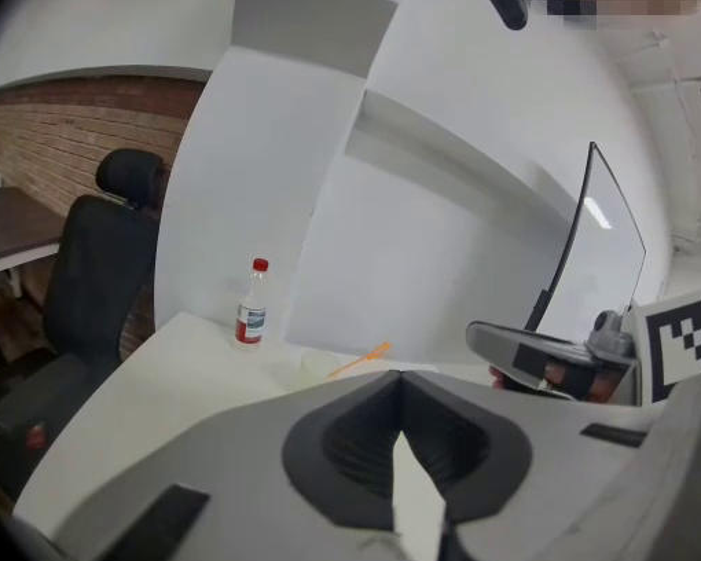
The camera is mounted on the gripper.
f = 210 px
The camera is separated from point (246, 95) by 36.1 centimetres.
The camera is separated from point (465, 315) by 79.8 centimetres.
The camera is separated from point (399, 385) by 9.8 centimetres.
